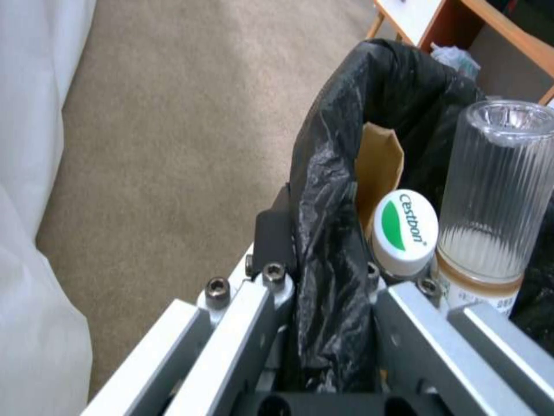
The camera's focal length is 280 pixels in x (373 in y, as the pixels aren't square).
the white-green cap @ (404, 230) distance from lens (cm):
12.8
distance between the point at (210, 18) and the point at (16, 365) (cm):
100.4
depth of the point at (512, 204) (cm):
14.8
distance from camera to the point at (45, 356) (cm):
25.2
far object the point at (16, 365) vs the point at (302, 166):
point at (16, 365)
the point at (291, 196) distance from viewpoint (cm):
11.8
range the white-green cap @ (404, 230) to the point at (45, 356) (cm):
30.9
